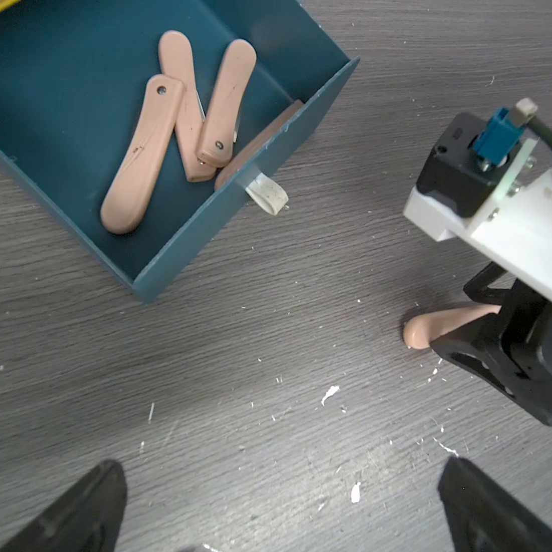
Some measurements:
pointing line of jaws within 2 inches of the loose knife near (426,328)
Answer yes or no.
No
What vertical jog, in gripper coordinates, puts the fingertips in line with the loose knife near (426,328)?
Down 1.7 inches
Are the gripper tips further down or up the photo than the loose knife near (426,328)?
Down
